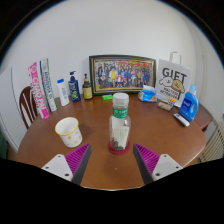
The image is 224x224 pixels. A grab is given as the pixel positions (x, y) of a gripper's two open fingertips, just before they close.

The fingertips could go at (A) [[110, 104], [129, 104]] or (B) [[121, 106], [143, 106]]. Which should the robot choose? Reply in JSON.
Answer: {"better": "A", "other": "finger_hits_object"}

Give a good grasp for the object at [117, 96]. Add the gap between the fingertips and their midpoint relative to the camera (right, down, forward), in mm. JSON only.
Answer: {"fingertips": [[108, 111], [132, 103]], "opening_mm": 76, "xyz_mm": [23, -11, 227]}

